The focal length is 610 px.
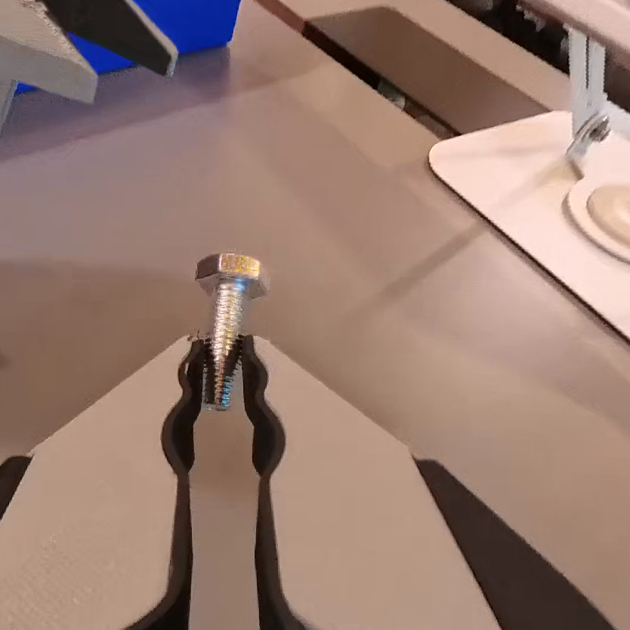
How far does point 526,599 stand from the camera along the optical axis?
0.241 feet

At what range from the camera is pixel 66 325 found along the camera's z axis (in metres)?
0.26

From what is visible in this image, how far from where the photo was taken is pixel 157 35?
0.15 m

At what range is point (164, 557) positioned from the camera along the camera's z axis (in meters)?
0.07

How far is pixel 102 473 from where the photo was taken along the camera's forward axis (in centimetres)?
8.6

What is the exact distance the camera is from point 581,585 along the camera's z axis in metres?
0.23
